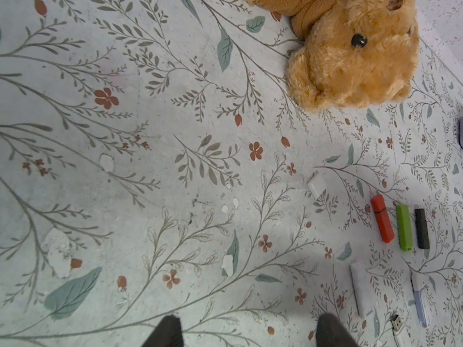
(1) Suppose someone pokes the red drive at column 381, row 224 so it slides left in the picture; does it go toward the centre or away from the centre of the frame?
Solution: toward the centre
(2) From the camera's view, to sweep the red drive at column 381, row 224 away from the gripper, do you sweep to the left?
Solution: no
